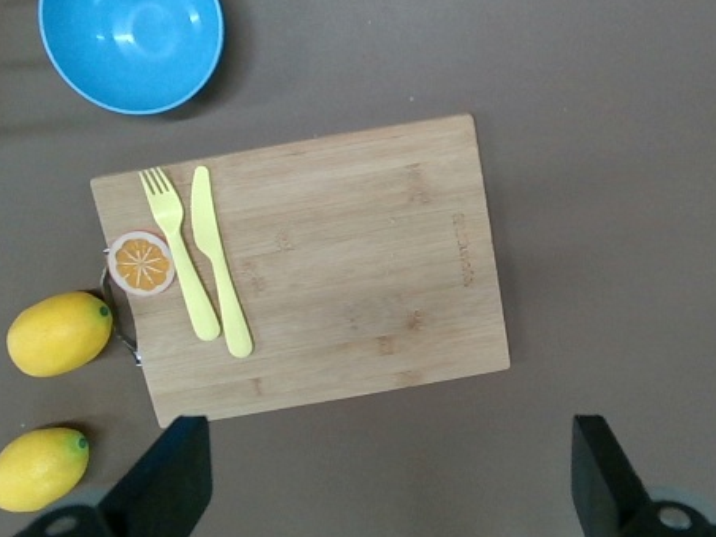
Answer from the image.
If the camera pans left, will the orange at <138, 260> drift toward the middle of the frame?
yes
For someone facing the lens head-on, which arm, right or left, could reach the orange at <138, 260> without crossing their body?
right
